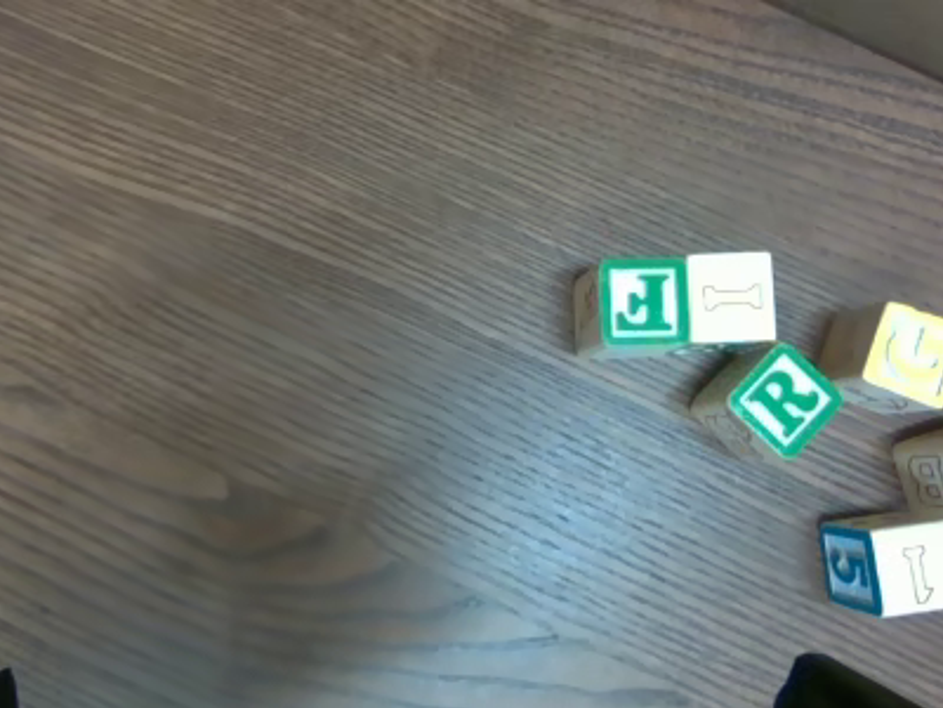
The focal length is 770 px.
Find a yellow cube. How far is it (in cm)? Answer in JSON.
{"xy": [913, 355], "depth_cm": 25.8}
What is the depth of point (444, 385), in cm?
28.6
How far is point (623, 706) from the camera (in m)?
0.281
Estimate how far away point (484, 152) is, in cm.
29.1
